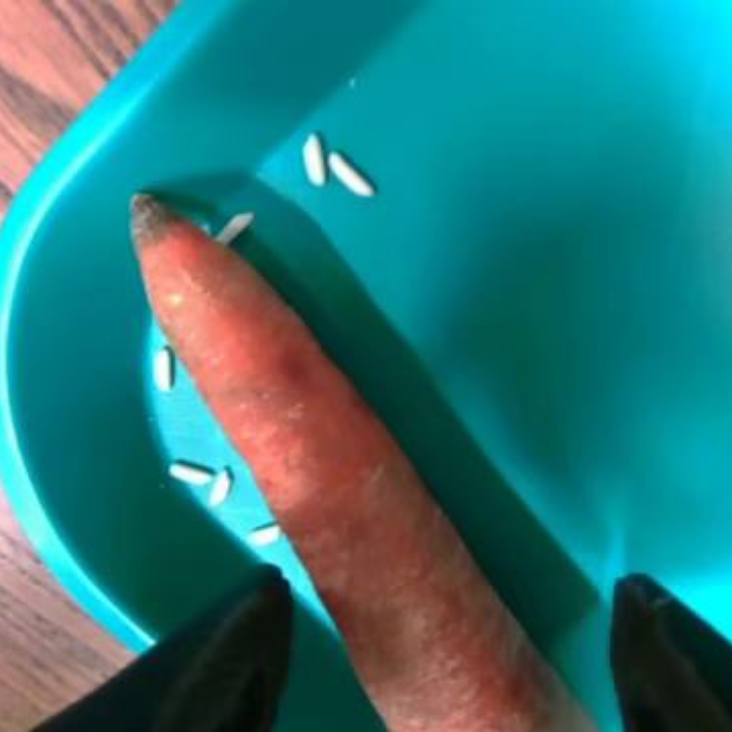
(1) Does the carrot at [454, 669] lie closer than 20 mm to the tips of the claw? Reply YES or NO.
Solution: YES.
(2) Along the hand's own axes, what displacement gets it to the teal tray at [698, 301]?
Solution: Right: 34 mm; up: 41 mm; forward: 13 mm.
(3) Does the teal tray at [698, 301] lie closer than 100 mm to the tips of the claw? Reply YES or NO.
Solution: YES.
